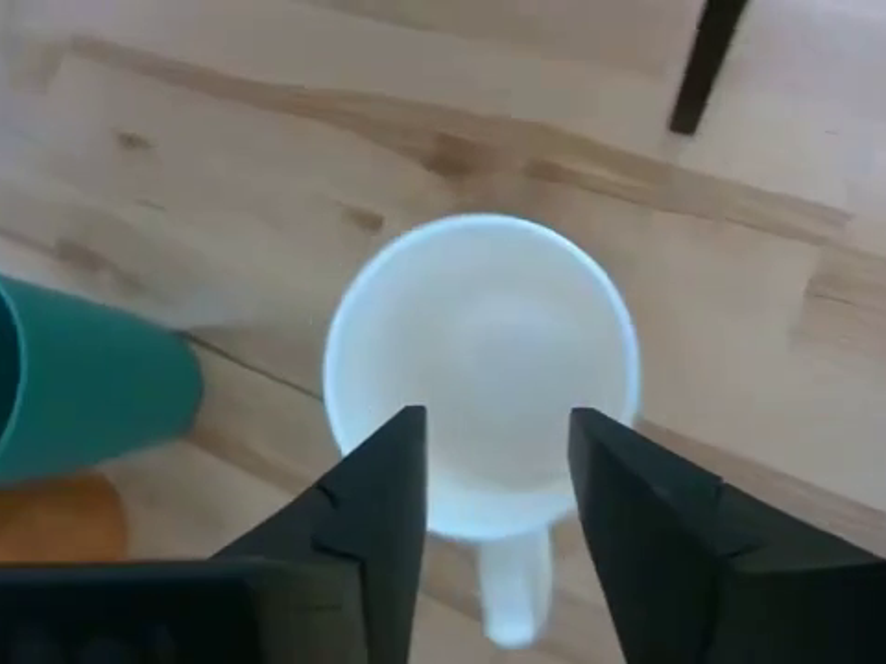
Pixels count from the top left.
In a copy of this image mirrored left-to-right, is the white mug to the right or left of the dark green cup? Left
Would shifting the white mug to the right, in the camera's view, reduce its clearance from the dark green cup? No
